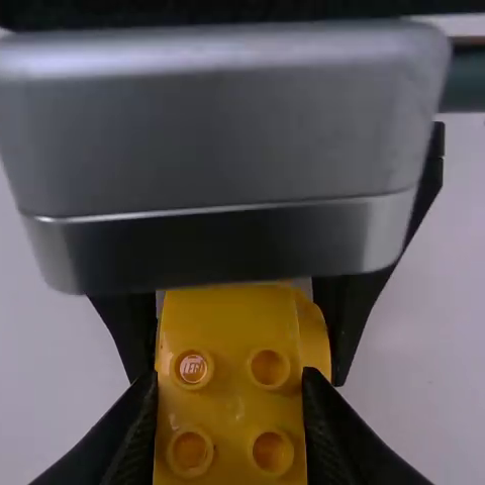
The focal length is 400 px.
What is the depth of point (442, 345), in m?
0.156
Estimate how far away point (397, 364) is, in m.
0.152
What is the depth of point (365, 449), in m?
0.059
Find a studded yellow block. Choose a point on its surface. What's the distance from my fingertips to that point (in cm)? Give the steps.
Where the fingertips would meet: pixel (232, 392), depth: about 9.5 cm
Studded yellow block: pixel (230, 405), depth: about 8.1 cm
Ahead = object depth - fingertip depth = 8.1 - 9.5 = -1.4 cm
Right of the fingertips: about 0.0 cm
Down from the fingertips: about -0.2 cm
Distance = sqrt(ahead^2 + right^2 + down^2) = sqrt((-1.4)^2 + 0.0^2 + (-0.2)^2) = 1.4 cm
